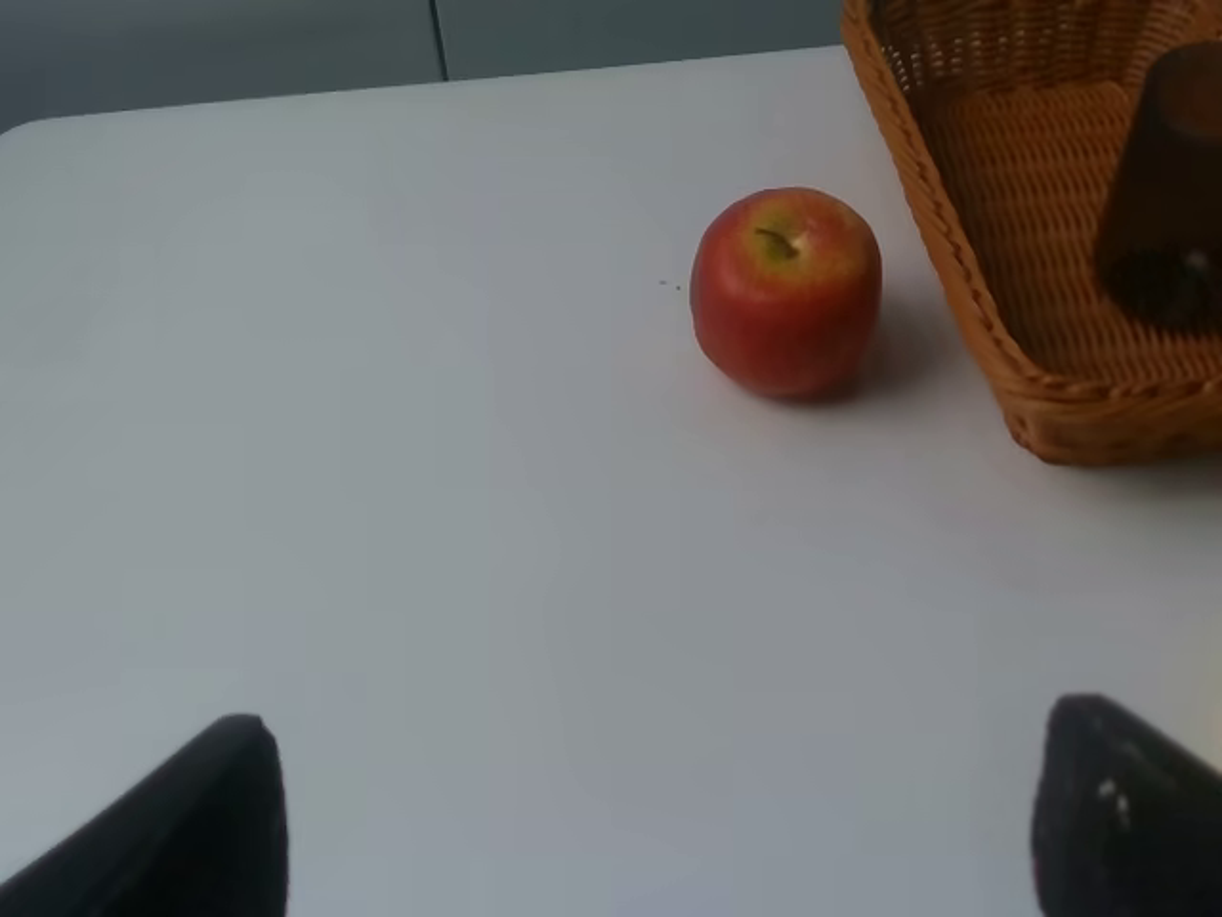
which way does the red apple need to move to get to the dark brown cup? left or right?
Right

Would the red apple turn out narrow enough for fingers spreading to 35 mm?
No

